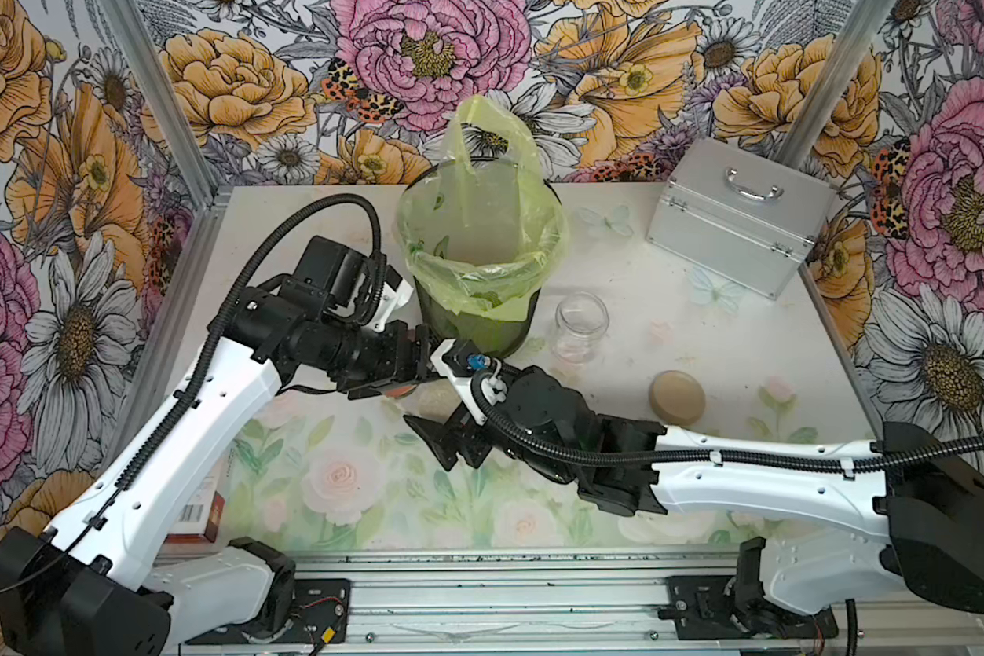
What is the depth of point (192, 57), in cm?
104.5
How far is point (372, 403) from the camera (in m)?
0.94
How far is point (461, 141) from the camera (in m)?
0.88
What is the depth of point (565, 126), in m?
1.16
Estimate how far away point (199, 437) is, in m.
0.45
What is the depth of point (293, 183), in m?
1.27
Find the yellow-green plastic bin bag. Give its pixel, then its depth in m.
(483, 228), 0.987 m
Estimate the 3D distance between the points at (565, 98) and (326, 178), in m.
0.52
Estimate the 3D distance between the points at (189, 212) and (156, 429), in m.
0.88
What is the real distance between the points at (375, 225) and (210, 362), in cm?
24.9
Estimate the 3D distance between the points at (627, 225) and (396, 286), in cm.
61.8
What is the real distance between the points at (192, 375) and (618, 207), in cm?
92.8
